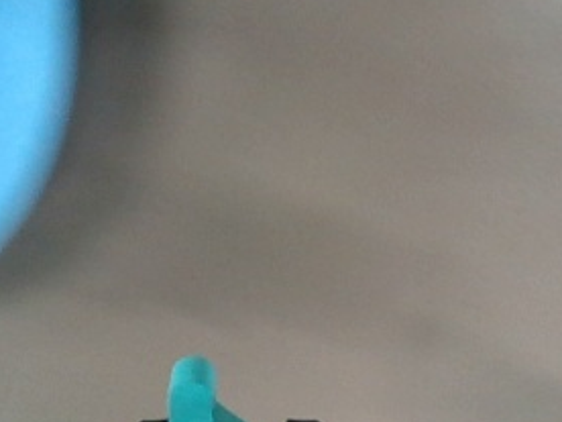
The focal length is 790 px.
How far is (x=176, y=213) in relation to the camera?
22.8 centimetres

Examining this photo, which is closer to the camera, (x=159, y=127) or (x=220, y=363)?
(x=159, y=127)

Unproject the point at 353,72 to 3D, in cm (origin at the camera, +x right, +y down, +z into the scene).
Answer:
(1.9, -3.6, 20.2)

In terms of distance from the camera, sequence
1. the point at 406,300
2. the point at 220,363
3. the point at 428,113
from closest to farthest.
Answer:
the point at 428,113 < the point at 406,300 < the point at 220,363

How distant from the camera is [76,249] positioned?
0.241 metres

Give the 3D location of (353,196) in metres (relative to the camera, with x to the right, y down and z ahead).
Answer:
(0.020, -0.004, 0.215)

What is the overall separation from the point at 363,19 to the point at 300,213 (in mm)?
56

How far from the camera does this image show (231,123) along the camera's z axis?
0.214m

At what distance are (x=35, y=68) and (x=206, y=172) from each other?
5.4 centimetres

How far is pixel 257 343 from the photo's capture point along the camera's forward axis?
239mm

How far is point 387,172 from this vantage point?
210 mm

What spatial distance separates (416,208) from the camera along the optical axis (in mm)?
212

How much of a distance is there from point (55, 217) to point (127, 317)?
38 mm

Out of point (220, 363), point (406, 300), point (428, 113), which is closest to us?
point (428, 113)

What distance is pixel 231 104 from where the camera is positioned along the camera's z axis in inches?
8.36

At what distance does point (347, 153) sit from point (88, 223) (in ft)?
0.268

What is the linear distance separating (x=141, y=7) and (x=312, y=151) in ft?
0.196

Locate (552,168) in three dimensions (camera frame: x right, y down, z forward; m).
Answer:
(0.069, -0.011, 0.200)

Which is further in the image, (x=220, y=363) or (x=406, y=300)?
(x=220, y=363)

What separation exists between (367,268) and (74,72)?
0.323ft

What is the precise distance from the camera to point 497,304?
8.55 inches

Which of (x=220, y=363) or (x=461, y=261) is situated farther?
(x=220, y=363)

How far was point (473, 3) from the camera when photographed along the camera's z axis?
18.9 cm
